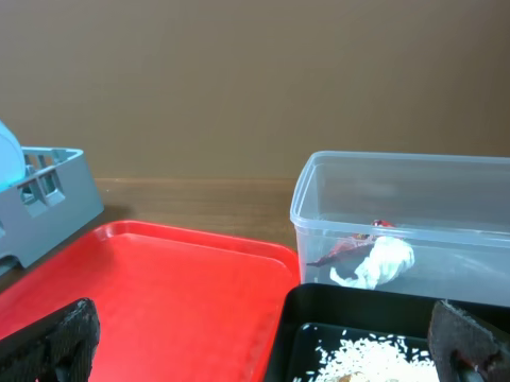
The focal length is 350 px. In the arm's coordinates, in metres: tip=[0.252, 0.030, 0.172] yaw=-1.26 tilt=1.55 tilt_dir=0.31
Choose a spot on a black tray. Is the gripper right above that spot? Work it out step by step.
Black tray: at (328, 307)
Spot straight below the gripper: below the picture
Offset right in the picture ≈ 0.053 m
Offset up in the picture ≈ 0.171 m
Picture right, in the arm's axes = (cos(yaw), sin(yaw)) = (cos(-1.26), sin(-1.26)) = (0.306, -0.952)
Picture up, in the arm's axes = (-sin(yaw), cos(yaw)) = (0.952, 0.306)
Move = offset right × picture right + offset up × picture up = 0.053 × (0.306, -0.952) + 0.171 × (0.952, 0.306) = (0.179, 0.002) m
Goal = tip + move = (0.252, 0.030) + (0.179, 0.002) = (0.431, 0.032) m
Length of the move = √(0.179² + 0.002²) = 0.179 m
Lined up (within 0.02 m)? 0.179 ≥ 0.02, so no
